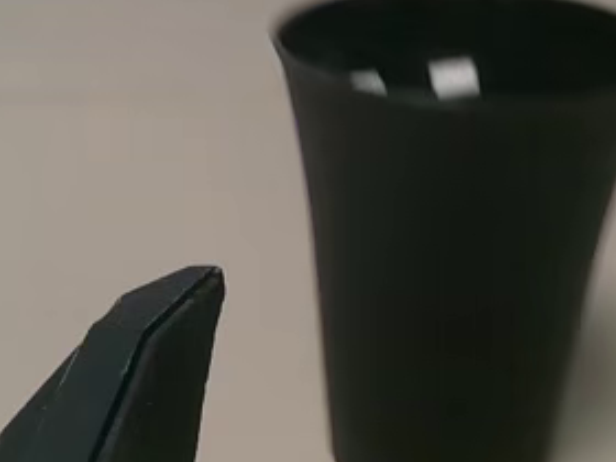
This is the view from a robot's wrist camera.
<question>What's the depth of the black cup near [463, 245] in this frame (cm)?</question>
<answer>Approx. 17.3 centimeters.</answer>
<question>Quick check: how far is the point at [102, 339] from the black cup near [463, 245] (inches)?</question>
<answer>Approx. 3.6 inches.</answer>
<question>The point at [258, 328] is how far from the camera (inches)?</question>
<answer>Approx. 11.4 inches.</answer>
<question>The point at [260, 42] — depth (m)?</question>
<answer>Approx. 0.548 meters.</answer>
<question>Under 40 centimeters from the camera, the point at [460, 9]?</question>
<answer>Yep.</answer>
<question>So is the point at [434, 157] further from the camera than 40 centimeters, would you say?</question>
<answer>Nope.</answer>
